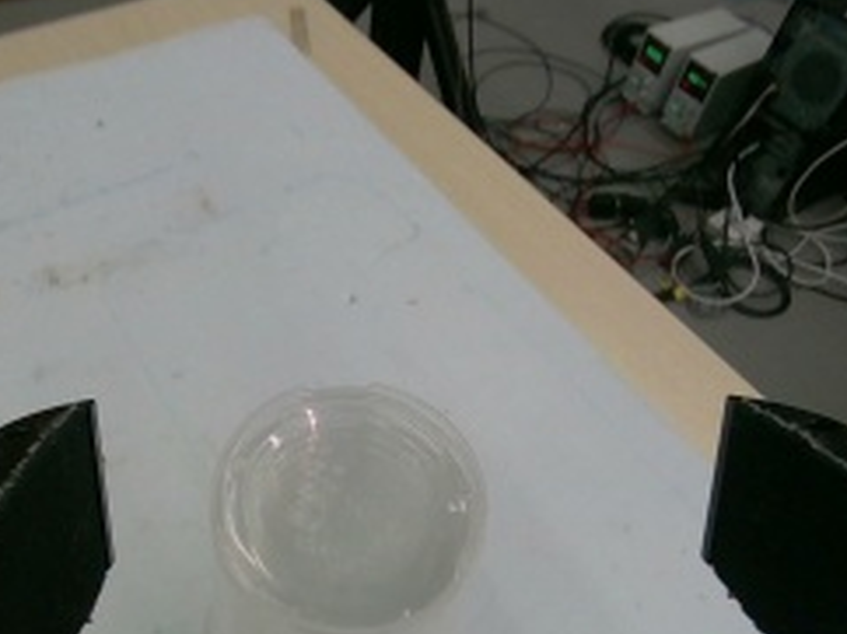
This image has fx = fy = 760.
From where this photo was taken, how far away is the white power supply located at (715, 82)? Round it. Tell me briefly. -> About 1.47 metres.
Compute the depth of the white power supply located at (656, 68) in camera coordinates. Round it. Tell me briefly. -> Looks like 1.57 metres.
